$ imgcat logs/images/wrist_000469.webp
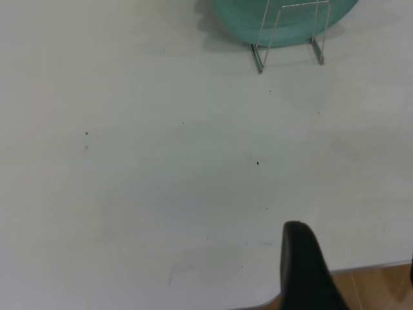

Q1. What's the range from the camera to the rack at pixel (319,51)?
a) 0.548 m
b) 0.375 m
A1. a

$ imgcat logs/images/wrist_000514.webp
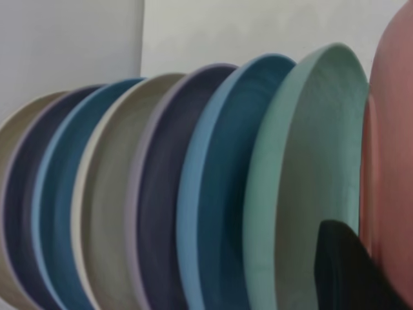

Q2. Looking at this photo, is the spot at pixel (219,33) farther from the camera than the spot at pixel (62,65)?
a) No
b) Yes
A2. a

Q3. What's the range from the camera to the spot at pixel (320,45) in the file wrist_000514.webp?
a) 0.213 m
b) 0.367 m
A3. b

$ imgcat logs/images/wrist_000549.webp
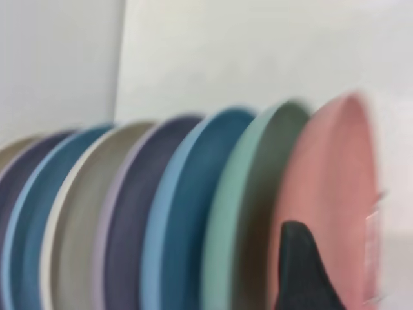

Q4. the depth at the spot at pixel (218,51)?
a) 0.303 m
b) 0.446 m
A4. b

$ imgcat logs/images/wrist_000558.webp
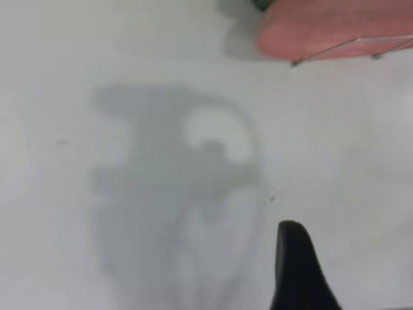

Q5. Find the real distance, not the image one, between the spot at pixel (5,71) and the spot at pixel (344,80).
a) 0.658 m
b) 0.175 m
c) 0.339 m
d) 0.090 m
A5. c

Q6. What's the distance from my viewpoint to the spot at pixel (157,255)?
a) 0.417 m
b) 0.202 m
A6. a

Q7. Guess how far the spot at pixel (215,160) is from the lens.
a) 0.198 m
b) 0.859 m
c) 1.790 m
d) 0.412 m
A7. d

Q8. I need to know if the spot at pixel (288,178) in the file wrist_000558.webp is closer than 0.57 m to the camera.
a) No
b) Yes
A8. b

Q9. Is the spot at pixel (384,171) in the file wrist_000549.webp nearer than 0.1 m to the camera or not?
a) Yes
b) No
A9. b

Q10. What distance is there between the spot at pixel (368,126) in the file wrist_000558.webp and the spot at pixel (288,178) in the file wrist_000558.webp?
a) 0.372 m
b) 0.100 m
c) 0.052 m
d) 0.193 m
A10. b

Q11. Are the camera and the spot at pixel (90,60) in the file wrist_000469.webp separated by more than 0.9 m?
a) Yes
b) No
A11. b

